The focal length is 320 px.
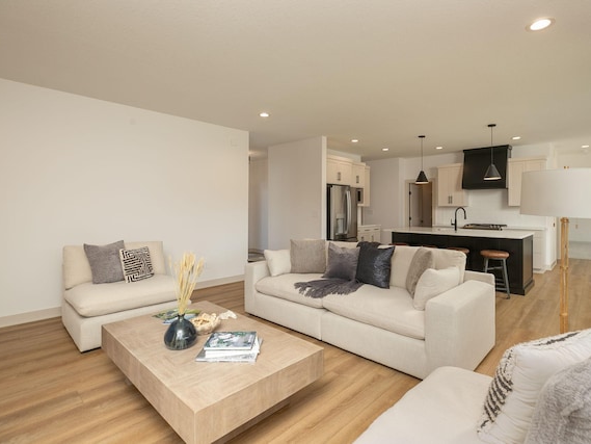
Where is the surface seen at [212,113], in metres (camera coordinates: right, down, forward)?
(-1.20, -1.57, 4.66)

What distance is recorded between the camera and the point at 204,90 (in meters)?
3.75

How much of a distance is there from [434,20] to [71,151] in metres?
4.16

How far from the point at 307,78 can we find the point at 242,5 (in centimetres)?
126

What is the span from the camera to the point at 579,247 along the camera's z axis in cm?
900

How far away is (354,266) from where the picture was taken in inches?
130

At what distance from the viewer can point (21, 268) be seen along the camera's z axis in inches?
145

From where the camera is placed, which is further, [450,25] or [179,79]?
[179,79]

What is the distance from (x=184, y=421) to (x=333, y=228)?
488 cm

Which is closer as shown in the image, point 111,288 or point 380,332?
point 380,332

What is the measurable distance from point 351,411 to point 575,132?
651cm

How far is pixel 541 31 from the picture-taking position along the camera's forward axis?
2.40m

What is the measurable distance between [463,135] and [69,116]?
616 cm

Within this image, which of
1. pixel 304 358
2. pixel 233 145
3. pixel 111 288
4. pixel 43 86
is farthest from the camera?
pixel 233 145

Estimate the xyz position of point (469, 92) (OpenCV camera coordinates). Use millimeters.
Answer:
(2058, -1527, 3657)

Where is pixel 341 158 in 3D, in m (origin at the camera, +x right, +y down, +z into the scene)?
(0.97, -1.33, 6.61)

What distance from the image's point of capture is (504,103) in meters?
4.03

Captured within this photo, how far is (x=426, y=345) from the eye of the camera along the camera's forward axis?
2252 millimetres

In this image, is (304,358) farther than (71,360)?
No

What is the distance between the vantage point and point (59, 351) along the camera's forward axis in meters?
2.89

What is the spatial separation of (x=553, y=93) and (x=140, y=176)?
17.6ft

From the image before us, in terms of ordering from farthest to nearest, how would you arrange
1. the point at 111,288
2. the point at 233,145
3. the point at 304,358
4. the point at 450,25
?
the point at 233,145 > the point at 111,288 > the point at 450,25 > the point at 304,358

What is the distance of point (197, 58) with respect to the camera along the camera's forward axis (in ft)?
9.69
